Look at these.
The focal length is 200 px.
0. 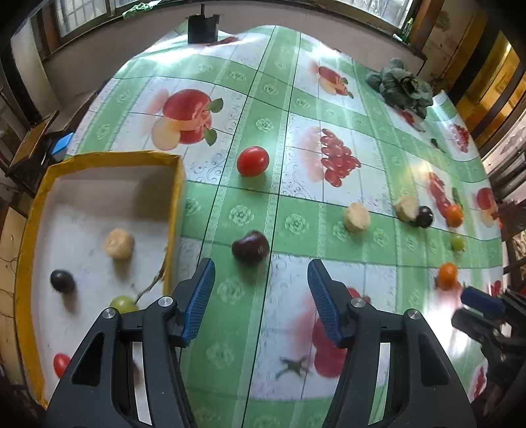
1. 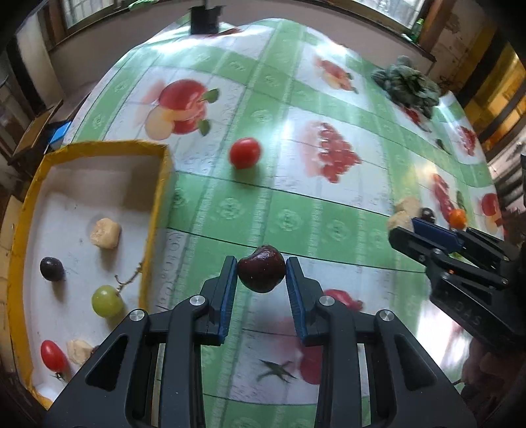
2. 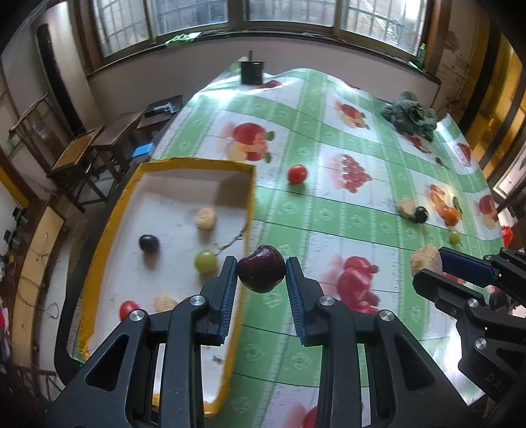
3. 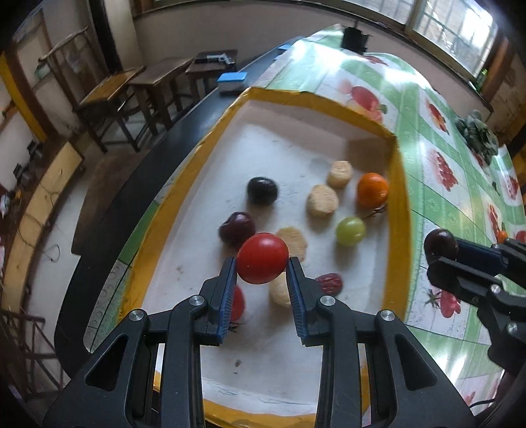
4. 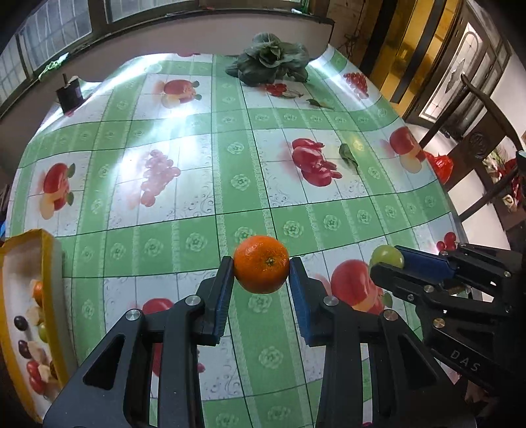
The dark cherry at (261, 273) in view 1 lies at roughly 10.9 cm from the camera.
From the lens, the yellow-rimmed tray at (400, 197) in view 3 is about 16.0 cm away.
